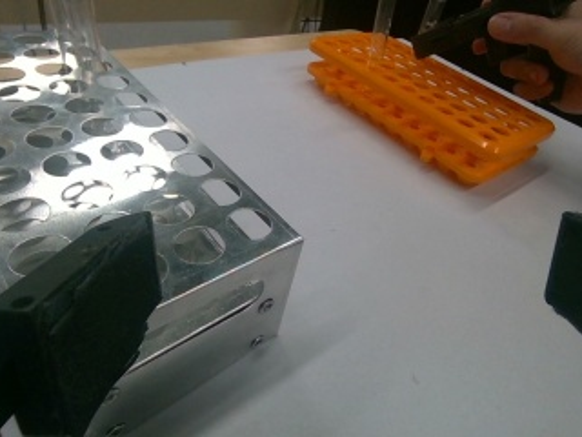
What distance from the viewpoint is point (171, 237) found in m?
0.154

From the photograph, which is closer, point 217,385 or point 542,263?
point 217,385

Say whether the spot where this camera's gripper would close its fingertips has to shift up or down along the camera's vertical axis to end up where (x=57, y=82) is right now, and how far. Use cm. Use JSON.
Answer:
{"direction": "up", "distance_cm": 7.7}

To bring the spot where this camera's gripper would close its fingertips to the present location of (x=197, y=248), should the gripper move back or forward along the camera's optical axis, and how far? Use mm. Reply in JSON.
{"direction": "forward", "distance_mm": 41}

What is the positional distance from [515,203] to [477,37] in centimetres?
16.4

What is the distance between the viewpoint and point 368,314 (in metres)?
0.232

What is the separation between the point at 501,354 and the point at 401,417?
80 mm

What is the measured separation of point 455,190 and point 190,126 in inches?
9.48

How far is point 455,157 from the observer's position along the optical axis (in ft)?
1.130

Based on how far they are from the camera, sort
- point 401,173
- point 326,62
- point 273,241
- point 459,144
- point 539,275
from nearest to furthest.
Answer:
point 273,241 < point 539,275 < point 459,144 < point 401,173 < point 326,62

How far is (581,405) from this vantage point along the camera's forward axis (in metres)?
0.207

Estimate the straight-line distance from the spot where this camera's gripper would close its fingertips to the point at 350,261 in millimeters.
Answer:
154

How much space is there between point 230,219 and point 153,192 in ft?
0.116

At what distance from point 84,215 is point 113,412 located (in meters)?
0.075

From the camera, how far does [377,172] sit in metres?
0.344

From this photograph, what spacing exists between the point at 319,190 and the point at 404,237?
0.248 ft

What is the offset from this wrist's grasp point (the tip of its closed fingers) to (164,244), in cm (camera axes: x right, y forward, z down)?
(-6.3, 4.0, 0.8)

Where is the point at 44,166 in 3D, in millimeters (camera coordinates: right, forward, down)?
(-104, 172, -22)

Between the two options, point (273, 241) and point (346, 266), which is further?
point (346, 266)

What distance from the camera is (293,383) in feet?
0.635

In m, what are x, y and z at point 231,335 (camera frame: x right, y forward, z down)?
(-0.026, 0.176, 0.052)

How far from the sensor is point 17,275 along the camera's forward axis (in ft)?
0.429

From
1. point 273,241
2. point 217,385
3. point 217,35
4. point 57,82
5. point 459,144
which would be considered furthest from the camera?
point 217,35

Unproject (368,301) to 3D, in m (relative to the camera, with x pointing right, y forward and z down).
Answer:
(0.047, 0.238, 0.050)

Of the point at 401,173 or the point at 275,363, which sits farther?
the point at 401,173

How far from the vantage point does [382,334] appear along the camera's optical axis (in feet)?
0.730

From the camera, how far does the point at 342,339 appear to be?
216 millimetres
